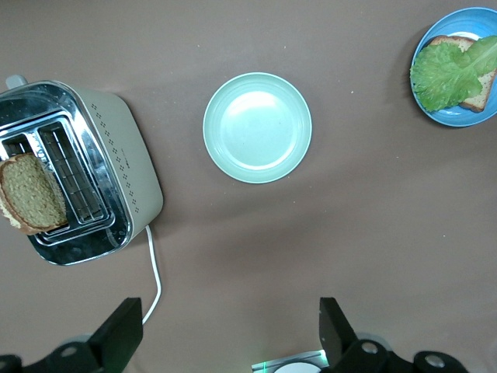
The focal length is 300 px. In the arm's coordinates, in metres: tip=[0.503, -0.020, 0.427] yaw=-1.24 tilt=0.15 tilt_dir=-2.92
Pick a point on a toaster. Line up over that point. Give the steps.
Toaster: at (81, 132)
Spot straight below the gripper: (248, 169)
Gap right in the image ≈ -0.215 m
Gap up in the image ≈ 0.084 m
Image right, in the arm's axes = (cos(yaw), sin(yaw)) = (cos(-1.24), sin(-1.24)) = (0.325, -0.946)
Image up, in the arm's axes = (-sin(yaw), cos(yaw)) = (0.946, 0.325)
Move = gap right × image right + gap up × image up = -0.215 × (0.325, -0.946) + 0.084 × (0.946, 0.325) = (0.010, 0.231) m
New position = tip + move = (0.503, -0.020) + (0.010, 0.231) = (0.513, 0.211) m
Distance to move = √(0.010² + 0.231²) = 0.231 m
Already lined up (within 0.02 m)? 0.231 ≥ 0.02, so no
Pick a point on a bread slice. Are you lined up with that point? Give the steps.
Bread slice: at (32, 200)
Spot straight below the gripper: (248, 169)
Gap right in the image ≈ -0.283 m
Gap up in the image ≈ 0.000 m
Image right, in the arm's axes = (cos(yaw), sin(yaw)) = (cos(-1.24), sin(-1.24)) = (0.325, -0.946)
Image up, in the arm's axes = (-sin(yaw), cos(yaw)) = (0.946, 0.325)
Move = gap right × image right + gap up × image up = -0.283 × (0.325, -0.946) + 0.000 × (0.946, 0.325) = (-0.092, 0.268) m
New position = tip + move = (0.503, -0.020) + (-0.092, 0.268) = (0.411, 0.248) m
Distance to move = √((-0.092)² + 0.268²) = 0.283 m
Lined up (within 0.02 m)? 0.283 ≥ 0.02, so no
